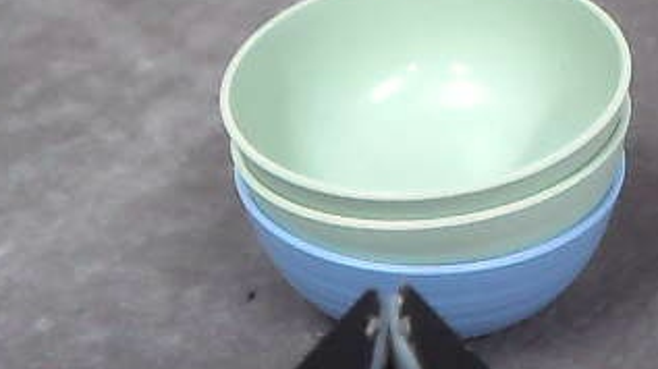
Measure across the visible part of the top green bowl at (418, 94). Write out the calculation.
Physical size ≈ 12.9 cm
Edges: (223, 113), (630, 72)
Apparent size = √((630 − 223)² + (113 − 72)²) = 409 px
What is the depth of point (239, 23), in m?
0.551
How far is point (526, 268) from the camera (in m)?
0.281
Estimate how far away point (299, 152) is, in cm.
35.6
